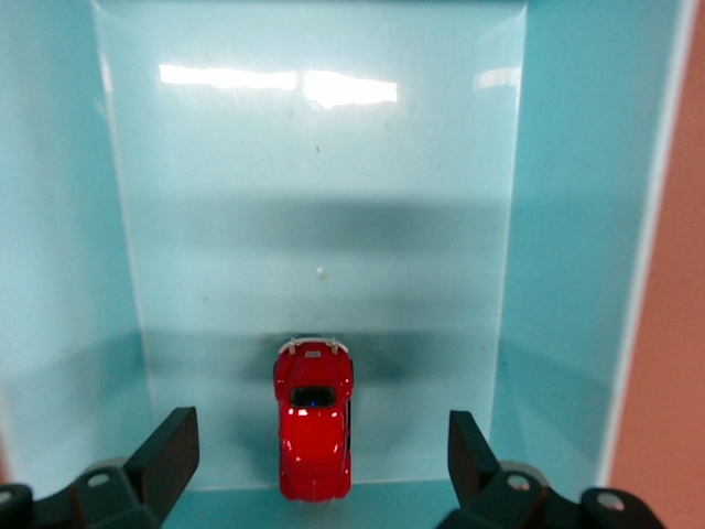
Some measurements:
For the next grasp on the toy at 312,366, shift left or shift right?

left

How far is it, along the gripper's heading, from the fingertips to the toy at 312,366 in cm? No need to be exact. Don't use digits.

seven centimetres

